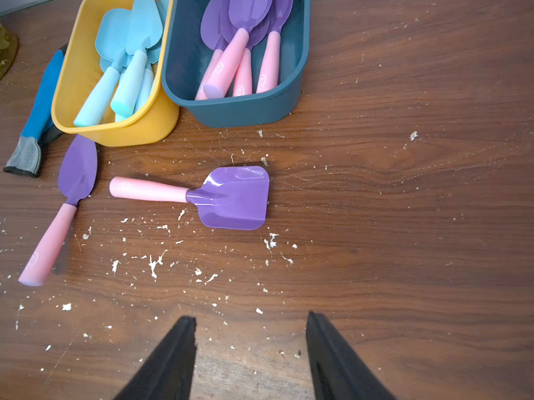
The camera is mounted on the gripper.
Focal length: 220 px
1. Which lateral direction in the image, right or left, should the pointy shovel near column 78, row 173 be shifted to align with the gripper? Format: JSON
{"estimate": "right"}
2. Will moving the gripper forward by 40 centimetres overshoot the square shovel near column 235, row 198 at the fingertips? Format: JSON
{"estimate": true}
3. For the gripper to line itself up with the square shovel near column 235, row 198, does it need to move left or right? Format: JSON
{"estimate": "left"}
